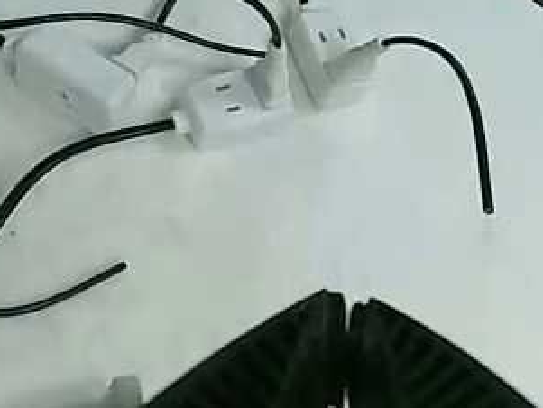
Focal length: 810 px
So how far away from us is pixel <168, 40> in this picture, in centimeters?
Answer:
41.7 centimeters.
what depth is pixel <464, 302> at
Answer in centimeters.
Answer:
39.7 centimeters.
Report the point-to-point distance between pixel <80, 24> and pixel <464, 302>. Answer in centimeters.
Answer:
22.9 centimeters.
what is distance of pixel <332, 65> to the camera
Answer in centimeters.
Answer:
40.7 centimeters.
depth of pixel <237, 125>
Answer in centimeters.
Answer:
38.2 centimeters.
Distance to pixel <469, 51> exceeds distance to pixel <175, 150> by how much, in centimeters?
Answer:
7.9 centimeters.
